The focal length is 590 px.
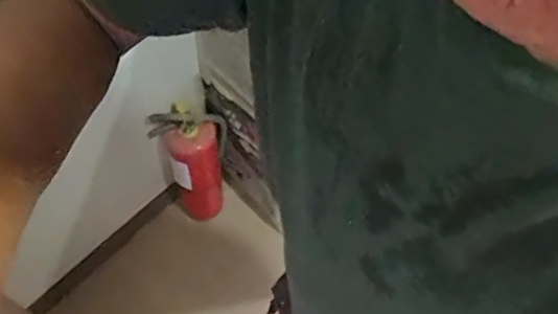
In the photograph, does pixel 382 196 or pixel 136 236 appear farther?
pixel 136 236

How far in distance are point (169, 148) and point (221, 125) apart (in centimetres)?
15.1

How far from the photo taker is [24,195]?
0.274m

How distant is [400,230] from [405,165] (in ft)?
0.135

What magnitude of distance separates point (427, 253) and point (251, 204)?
1476mm

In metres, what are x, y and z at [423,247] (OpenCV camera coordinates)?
(0.069, 0.043, 0.284)

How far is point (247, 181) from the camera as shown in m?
1.747

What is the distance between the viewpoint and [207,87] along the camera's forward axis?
1532 millimetres

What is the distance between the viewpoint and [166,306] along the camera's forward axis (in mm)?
1773

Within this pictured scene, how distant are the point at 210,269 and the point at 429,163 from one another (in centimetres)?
164.1

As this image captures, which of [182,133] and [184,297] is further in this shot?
[184,297]

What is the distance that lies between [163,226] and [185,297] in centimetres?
22.8

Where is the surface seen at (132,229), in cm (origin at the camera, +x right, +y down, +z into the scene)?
(-44.6, 22.1, 180.8)

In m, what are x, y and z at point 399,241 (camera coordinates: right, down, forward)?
(0.061, 0.042, 0.300)

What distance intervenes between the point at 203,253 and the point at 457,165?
5.455 feet

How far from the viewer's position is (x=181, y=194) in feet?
5.964

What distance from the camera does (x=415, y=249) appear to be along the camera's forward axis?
0.291 meters

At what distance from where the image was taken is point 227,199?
1.777 meters

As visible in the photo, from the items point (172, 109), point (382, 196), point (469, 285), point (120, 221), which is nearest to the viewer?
point (469, 285)

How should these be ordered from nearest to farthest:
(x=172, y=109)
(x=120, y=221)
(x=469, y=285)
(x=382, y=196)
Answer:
1. (x=469, y=285)
2. (x=382, y=196)
3. (x=172, y=109)
4. (x=120, y=221)

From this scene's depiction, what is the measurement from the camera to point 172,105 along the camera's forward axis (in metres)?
1.486

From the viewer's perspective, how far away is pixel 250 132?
4.810 ft
